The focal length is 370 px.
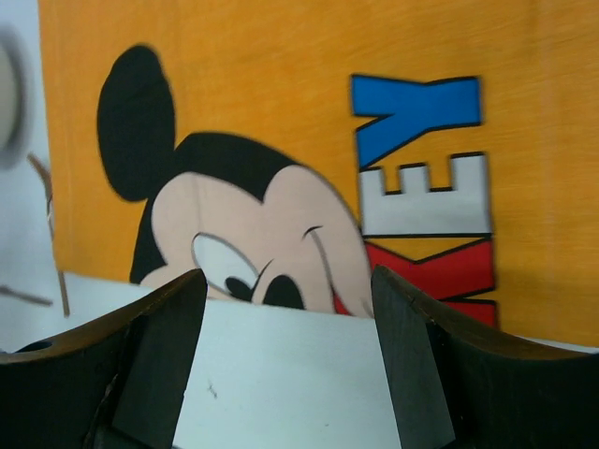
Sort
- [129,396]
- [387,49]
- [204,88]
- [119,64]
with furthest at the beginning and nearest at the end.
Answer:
[119,64] → [204,88] → [387,49] → [129,396]

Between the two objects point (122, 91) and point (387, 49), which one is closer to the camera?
point (387, 49)

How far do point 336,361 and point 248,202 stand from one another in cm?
12.8

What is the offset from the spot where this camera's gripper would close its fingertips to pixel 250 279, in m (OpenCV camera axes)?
(-0.033, 0.020, 0.131)

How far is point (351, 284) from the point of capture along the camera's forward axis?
0.231m

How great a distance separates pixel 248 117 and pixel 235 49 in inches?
1.99

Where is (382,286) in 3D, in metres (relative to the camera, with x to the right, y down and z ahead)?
(0.029, 0.021, 0.133)

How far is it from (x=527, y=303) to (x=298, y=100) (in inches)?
6.93

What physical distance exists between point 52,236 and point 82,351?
0.492 meters

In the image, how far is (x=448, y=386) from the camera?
74 mm

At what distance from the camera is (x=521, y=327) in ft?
0.589

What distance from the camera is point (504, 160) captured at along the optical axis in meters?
0.178

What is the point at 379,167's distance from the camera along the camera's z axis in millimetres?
214

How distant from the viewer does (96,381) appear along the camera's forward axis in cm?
7.0

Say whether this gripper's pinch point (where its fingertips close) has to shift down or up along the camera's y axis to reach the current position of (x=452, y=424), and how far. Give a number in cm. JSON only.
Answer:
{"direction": "down", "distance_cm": 2.0}

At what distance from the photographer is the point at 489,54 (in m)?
0.177

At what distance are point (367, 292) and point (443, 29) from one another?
15.0 centimetres

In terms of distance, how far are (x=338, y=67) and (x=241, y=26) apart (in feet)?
0.292

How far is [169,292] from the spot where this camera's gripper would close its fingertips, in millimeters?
50

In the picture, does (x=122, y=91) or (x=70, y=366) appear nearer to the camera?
(x=70, y=366)

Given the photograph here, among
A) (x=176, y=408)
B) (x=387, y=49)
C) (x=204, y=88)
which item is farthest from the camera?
(x=204, y=88)

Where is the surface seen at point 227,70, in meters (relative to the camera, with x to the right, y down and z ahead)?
(-0.054, -0.116, 0.273)

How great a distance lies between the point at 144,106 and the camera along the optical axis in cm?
33.8

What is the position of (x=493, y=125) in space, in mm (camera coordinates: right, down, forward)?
(94, -50, 179)

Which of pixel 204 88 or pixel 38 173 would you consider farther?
pixel 38 173

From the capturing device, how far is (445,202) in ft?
0.638

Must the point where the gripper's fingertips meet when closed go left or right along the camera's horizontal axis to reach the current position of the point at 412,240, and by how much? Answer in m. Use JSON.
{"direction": "right", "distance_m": 0.067}
